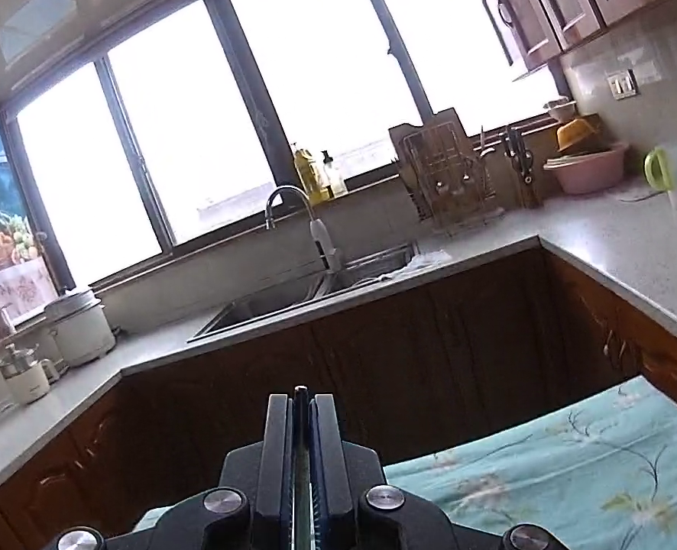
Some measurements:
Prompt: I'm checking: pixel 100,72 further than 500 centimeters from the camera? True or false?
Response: False.

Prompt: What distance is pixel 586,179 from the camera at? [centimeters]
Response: 143.5 centimeters.

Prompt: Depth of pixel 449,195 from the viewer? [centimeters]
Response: 159.3 centimeters.

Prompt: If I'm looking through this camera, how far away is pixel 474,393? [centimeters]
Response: 137.2 centimeters.

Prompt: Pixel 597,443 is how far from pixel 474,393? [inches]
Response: 36.5 inches.

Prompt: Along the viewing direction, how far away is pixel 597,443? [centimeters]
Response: 46.6 centimeters.

